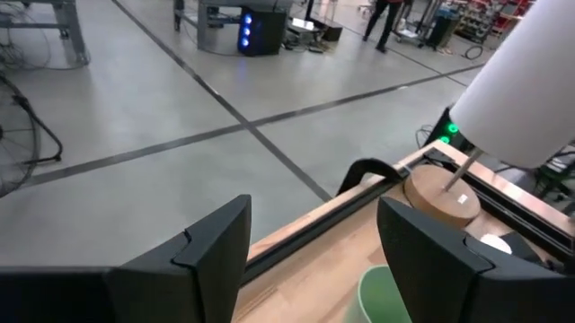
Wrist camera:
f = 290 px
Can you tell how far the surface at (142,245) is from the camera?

130 cm

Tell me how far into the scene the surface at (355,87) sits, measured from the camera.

324 cm

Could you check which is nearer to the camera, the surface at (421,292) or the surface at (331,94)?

the surface at (421,292)

